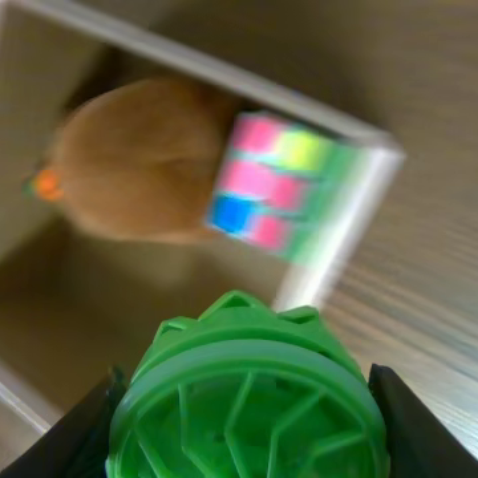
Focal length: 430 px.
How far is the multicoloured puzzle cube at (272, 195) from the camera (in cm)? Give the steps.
Actual size ≈ 5.7 cm
Endpoints: (253, 243), (302, 125)
Size in the image = sqrt((302 - 253)^2 + (243 - 125)^2) = 128 px
Depth = focal length * actual size / size in the image = 430 * 5.7 / 128 = 19.1 cm
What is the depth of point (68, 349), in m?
0.28
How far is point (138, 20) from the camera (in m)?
0.28
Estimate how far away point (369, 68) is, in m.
0.23
